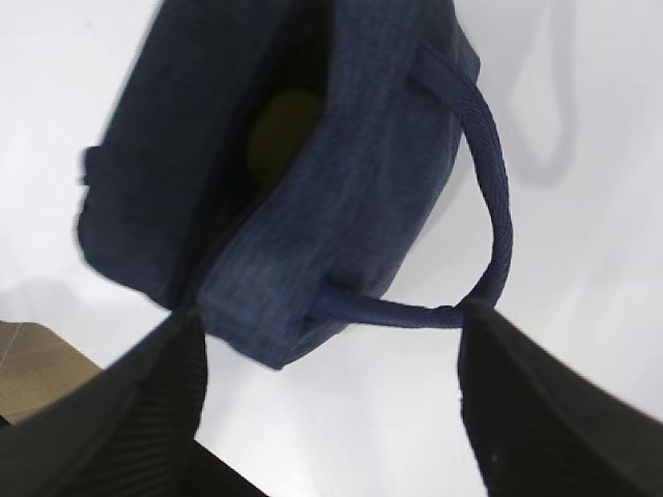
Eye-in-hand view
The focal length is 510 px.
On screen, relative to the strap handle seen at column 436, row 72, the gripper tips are lower.
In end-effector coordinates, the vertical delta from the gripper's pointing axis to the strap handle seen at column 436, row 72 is 44 mm up.
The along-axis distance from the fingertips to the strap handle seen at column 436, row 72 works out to 125 mm.
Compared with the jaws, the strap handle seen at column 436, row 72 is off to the right.
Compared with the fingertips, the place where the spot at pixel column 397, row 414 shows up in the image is lower.
